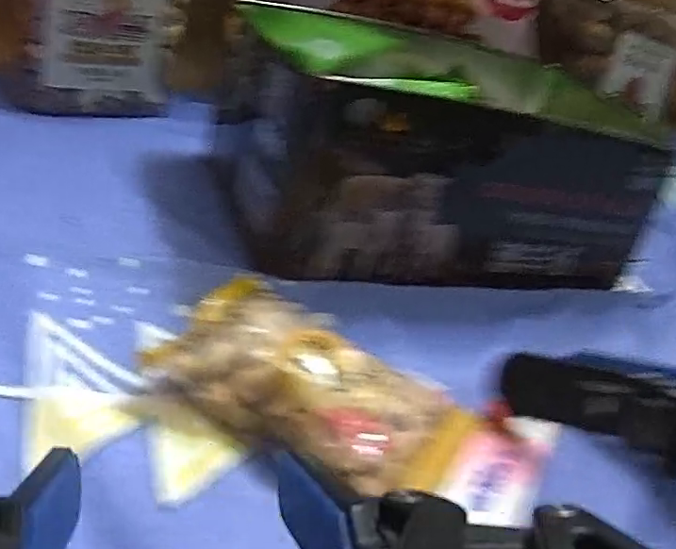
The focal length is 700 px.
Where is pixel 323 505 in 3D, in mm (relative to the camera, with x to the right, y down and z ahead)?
(-1, 39, 115)

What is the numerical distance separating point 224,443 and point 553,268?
0.643 ft

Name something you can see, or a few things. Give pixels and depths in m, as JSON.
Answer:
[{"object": "yellow peanut bag", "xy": [296, 398], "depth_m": 0.197}]

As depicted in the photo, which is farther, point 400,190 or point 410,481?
point 400,190

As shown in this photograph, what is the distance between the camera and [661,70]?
1.558 feet

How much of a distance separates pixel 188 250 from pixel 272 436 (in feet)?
0.334

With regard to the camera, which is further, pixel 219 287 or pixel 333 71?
pixel 333 71

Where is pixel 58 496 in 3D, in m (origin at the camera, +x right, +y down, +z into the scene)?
(-0.048, 0.039, 0.111)

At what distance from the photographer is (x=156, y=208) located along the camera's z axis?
0.969 ft

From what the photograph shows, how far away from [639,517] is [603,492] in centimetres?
1.7

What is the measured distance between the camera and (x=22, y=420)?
179mm

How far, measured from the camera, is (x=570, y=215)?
31.2 cm

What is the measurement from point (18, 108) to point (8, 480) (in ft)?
0.860

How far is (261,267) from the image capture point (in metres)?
0.277

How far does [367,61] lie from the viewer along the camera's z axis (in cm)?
37.5

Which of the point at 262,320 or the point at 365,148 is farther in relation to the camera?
the point at 365,148

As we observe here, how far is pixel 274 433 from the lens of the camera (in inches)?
7.76

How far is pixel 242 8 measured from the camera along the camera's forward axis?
0.331 metres
